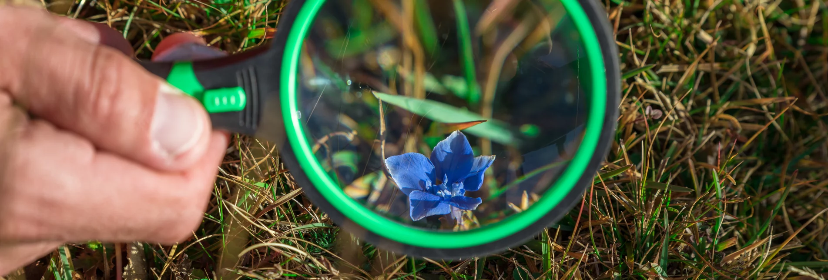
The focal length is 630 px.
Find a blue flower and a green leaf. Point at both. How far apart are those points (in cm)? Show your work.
Blue flower: pixel (440, 176), depth ≈ 11.4 cm
Green leaf: pixel (453, 117), depth ≈ 11.3 cm
Gap across the image ≈ 1.1 cm
Depth gap = 11.4 - 11.3 = 0.1 cm
Distance = √(gap across the image² + depth gap²) = √(1.1² + 0.1²) = 1.1 cm
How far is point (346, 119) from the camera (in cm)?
10.9
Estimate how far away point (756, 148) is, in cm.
14.2
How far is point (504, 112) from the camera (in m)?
0.11
